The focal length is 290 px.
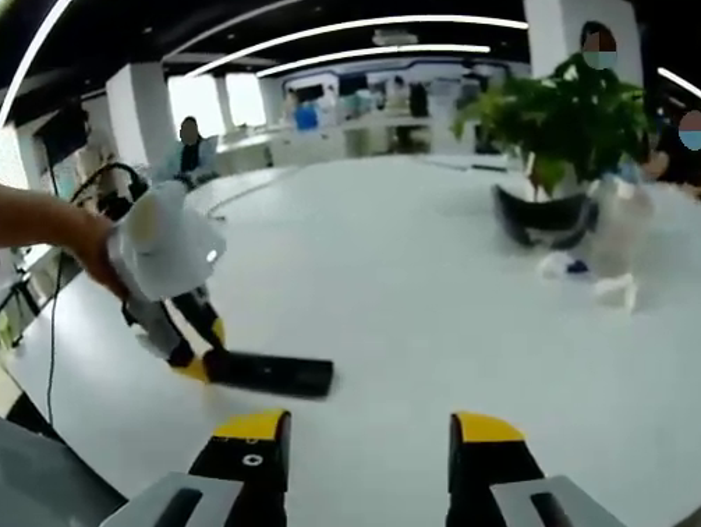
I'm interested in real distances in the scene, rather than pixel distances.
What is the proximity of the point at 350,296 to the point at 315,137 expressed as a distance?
2.568m

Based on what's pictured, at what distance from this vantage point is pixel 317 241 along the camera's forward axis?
1.688ft

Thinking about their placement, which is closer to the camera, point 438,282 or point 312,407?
point 312,407

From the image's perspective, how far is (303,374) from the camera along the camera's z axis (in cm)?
25.4

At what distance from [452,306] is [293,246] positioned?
0.301 m

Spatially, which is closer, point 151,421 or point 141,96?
point 151,421

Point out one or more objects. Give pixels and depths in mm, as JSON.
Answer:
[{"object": "plant", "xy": [560, 120], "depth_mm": 322}, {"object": "remote", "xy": [269, 372], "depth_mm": 261}]

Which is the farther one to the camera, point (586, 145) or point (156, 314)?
point (586, 145)

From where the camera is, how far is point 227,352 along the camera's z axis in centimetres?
29.6

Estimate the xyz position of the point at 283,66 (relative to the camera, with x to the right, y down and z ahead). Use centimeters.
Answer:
(-132.9, -379.6, 465.7)

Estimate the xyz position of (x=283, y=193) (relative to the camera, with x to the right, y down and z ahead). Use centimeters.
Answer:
(-19.5, -20.4, 82.5)

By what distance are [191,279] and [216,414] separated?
0.147 metres

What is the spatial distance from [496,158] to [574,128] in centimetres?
70.4

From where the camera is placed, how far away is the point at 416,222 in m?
0.528

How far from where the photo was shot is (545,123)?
0.340m

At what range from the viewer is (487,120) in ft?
1.484

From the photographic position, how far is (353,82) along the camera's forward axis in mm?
4761

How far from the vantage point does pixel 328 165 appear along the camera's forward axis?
41.79 inches
